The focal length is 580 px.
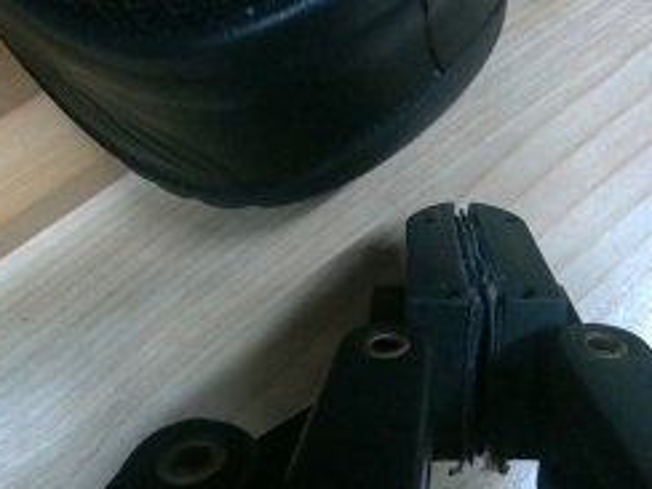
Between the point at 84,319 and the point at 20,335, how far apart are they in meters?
0.013

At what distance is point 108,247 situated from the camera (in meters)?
0.127

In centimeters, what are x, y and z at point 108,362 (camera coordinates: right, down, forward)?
(-4.2, 2.3, 12.0)

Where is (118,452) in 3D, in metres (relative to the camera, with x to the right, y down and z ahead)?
(-0.038, 0.039, 0.115)

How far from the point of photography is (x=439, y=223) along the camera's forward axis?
3.65 inches

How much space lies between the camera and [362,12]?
0.248ft

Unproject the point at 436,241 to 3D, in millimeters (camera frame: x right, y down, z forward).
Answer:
(17, 0, 88)

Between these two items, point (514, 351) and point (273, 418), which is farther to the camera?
point (273, 418)

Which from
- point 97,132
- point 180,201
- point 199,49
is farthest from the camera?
point 180,201

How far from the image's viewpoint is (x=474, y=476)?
0.343 feet

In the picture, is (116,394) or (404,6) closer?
(404,6)

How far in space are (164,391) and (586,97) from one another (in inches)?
4.26

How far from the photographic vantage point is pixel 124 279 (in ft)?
0.409

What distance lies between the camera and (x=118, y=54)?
78mm

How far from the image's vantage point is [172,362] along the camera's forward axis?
0.118 metres

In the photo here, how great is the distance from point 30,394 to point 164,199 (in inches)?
1.78

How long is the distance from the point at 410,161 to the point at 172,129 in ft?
0.174

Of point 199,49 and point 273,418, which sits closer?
point 199,49

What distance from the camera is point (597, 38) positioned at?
127 mm

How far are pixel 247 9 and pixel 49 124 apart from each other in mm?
71

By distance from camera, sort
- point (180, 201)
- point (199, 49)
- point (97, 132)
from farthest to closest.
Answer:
point (180, 201) > point (97, 132) > point (199, 49)

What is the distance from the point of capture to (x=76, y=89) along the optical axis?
0.098m

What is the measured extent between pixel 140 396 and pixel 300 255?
41 mm
